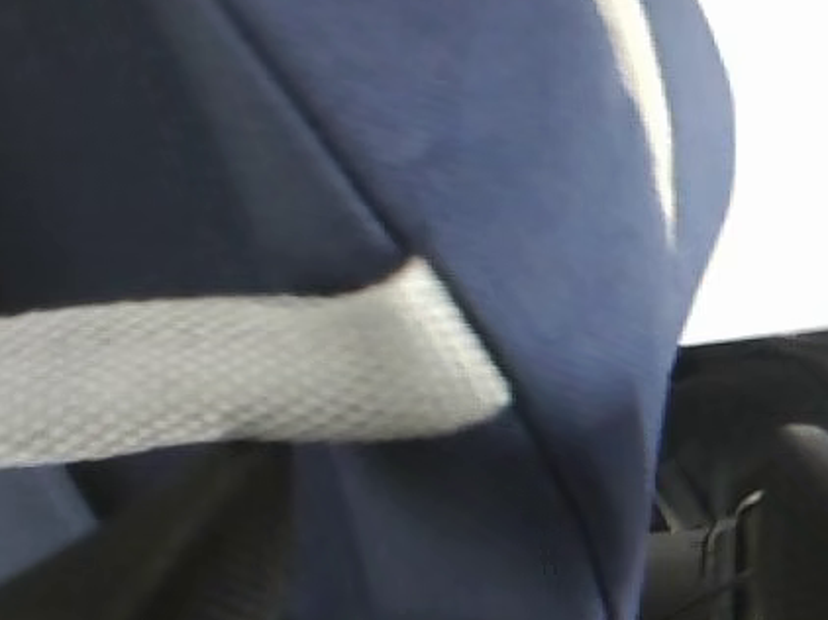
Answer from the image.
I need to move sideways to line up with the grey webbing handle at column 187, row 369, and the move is 3.7cm to the left.
